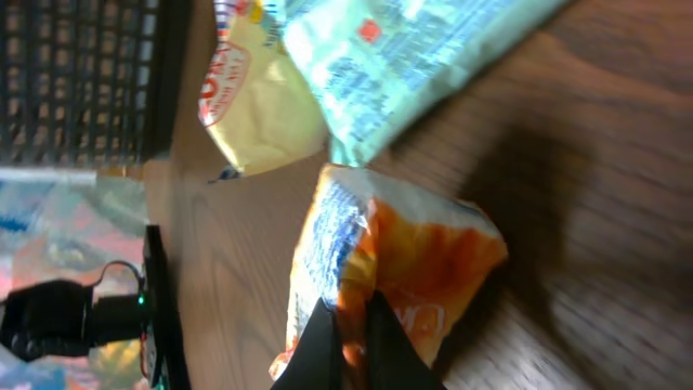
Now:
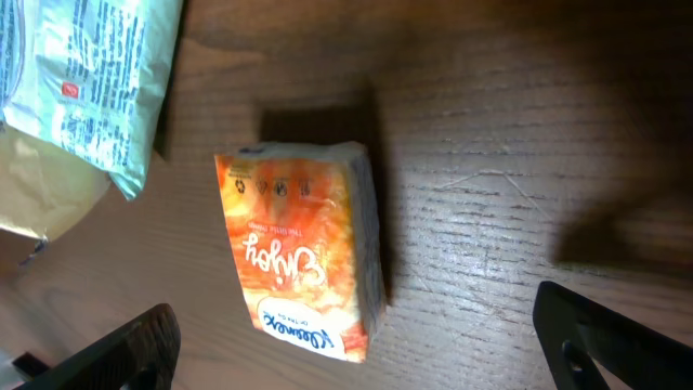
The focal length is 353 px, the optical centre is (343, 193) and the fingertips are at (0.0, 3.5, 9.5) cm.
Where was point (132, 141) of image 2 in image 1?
[389, 121]
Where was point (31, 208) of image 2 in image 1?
[247, 133]
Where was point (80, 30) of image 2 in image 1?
out of view
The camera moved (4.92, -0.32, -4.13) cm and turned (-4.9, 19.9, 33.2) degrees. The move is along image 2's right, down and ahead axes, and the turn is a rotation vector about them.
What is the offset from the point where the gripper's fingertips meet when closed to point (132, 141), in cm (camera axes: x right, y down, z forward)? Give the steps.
In image 1: (389, 121)
Lens distortion: small
Corrected for the turn = (389, 121) rotated by (4.9, -19.9, -33.2) degrees = (212, 109)
Disparity in x = 212 − 132 = 80 px
Pixels from centre = 212 − 343 = -131 px
Depth = (focal length × move right − pixels from centre × move ahead) / disparity = (353 × 4.92 − (-131) × (-4.13)) / 80 = (1736.76 − 541.03) / 80 = 1195.73 / 80 = 14.9 cm
Right of the camera = (x − centre x) × depth / focal length = (132 − 343) × 14.9 / 353 = -8.9 cm
Down from the camera = (y − centre y) × depth / focal length = (141 − 193) × 14.9 / 353 = -2.2 cm
Offset = (right, down, depth) − fingertips = (-8.9, -2.2, 14.9) − (0.0, 3.5, 9.5) = (-8.9, -5.7, 5.4) cm
Between the fingers? no
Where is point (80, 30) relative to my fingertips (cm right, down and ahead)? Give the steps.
In image 1: out of view, so can't triangulate
Depth by eye ≈ 12.2 cm
Right of the camera = (x − centre x) × depth / focal length = (80 − 343) × 12.2 / 353 = -9.1 cm
Down from the camera = (y − centre y) × depth / focal length = (30 − 193) × 12.2 / 353 = -5.6 cm
Offset = (right, down, depth) − fingertips = (-9.1, -5.6, 12.2) − (0.0, 3.5, 9.5) = (-9.1, -9.1, 2.7) cm
Between the fingers? no
